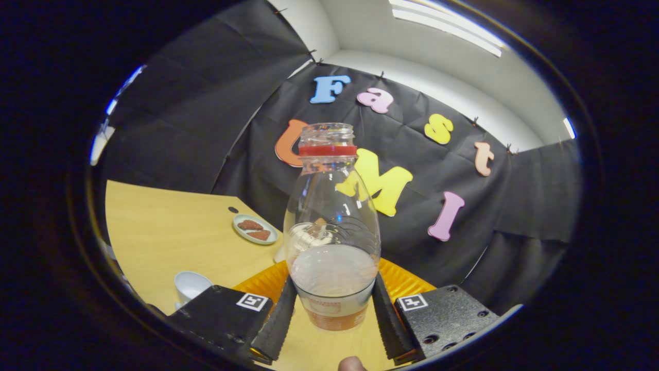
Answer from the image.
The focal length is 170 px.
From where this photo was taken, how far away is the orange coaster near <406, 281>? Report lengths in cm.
9.1 cm.
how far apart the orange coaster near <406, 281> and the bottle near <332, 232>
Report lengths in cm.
6.8 cm.
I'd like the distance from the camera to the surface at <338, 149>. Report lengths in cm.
8.6 cm.
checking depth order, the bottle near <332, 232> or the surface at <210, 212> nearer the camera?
The bottle near <332, 232>.
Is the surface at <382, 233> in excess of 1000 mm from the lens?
No.
